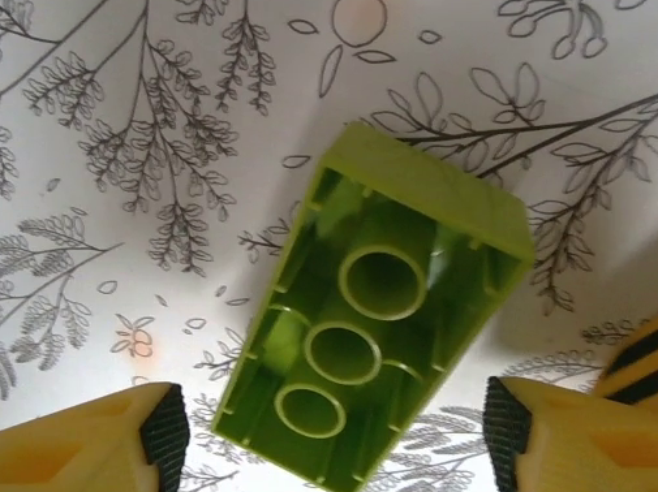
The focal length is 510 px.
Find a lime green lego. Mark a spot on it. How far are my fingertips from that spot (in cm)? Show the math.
Where the fingertips would meet: at (336, 402), depth ≈ 9.3 cm
Lime green lego: at (405, 251), depth ≈ 7.3 cm
Ahead = object depth - fingertip depth = 7.3 - 9.3 = -2.0 cm
Right of the fingertips ≈ 1.0 cm
Down from the fingertips ≈ -2.9 cm
Distance = sqrt(ahead^2 + right^2 + down^2) = sqrt((-2.0)^2 + 1.0^2 + (-2.9)^2) = 3.7 cm
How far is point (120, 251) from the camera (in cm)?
11.6
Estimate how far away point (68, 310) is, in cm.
13.0
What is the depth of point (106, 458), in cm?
6.3
